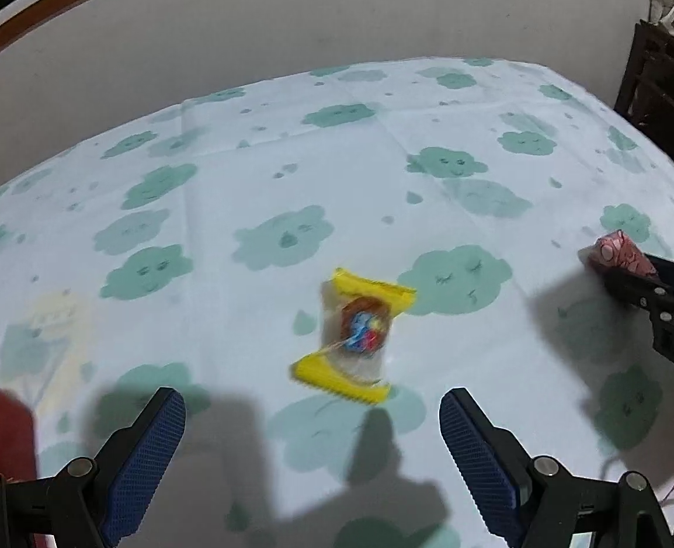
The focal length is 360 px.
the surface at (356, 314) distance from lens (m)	0.160
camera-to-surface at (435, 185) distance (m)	0.253
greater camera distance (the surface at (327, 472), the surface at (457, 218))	surface at (457, 218)
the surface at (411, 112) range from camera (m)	0.329
